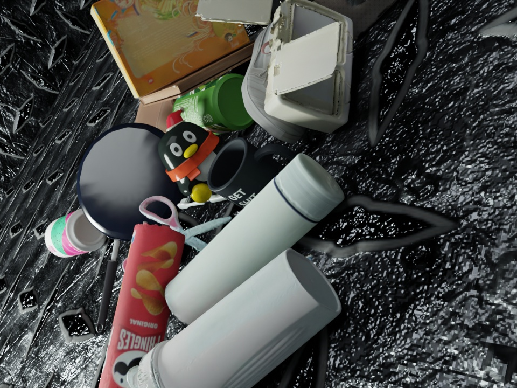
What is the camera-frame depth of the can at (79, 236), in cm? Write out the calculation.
Opposite edges: (47, 248), (94, 226)
Real size across the view ≈ 11.0 cm
Apparent size = sqrt((94 - 47)^2 + (248 - 226)^2) = 52 px
Focal length ≈ 490 px
Distance from the camera = focal length * real size / apparent size = 490 * 11.0 / 52 = 103.7 cm
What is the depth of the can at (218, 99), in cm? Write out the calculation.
Opposite edges: (172, 111), (246, 111)
Real size across the view ≈ 11.6 cm
Apparent size = 246 - 172 = 74 px
Distance from the camera = focal length * real size / apparent size = 490 * 11.6 / 74 = 76.8 cm
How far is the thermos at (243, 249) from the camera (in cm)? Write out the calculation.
Opposite edges: (178, 319), (326, 170)
Real size across the view ≈ 23.1 cm
Apparent size = sqrt((326 - 178)^2 + (319 - 170)^2) = 210 px
Distance from the camera = focal length * real size / apparent size = 490 * 23.1 / 210 = 53.9 cm
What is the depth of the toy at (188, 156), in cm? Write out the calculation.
Opposite edges: (181, 110), (181, 192)
Real size across the view ≈ 11.9 cm
Apparent size = 192 - 110 = 82 px
Distance from the camera = focal length * real size / apparent size = 490 * 11.9 / 82 = 71.1 cm
